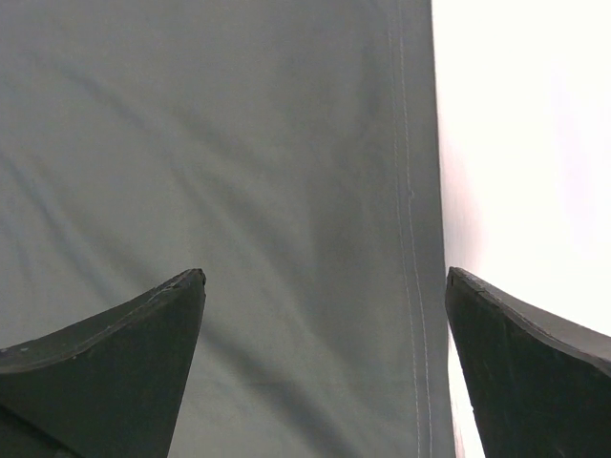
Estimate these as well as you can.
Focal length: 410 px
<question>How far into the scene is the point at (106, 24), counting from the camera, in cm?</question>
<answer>25.8 cm from the camera.</answer>
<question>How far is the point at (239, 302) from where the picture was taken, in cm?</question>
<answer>23.4 cm, roughly.</answer>
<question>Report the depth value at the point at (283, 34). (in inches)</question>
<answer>Somewhere near 9.2 in.</answer>
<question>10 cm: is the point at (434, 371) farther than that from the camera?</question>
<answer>yes</answer>
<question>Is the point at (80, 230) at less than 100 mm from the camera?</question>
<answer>no</answer>
